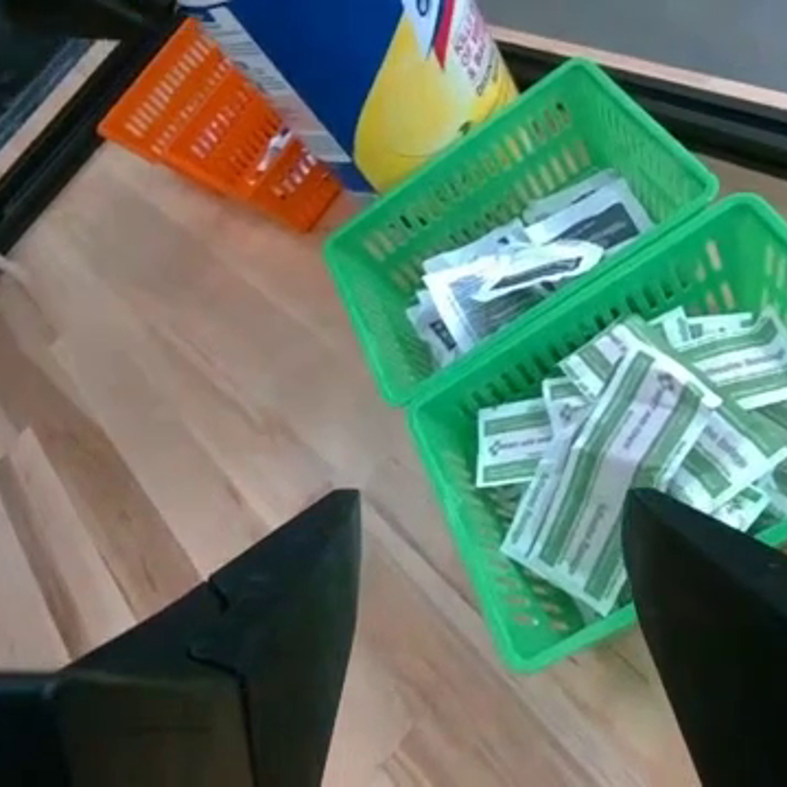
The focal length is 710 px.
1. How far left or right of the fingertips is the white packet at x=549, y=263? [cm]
right: 3.7
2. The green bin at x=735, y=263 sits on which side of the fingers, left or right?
right
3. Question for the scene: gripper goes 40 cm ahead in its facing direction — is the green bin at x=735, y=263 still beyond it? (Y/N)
N
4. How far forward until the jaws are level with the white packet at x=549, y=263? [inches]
7.9
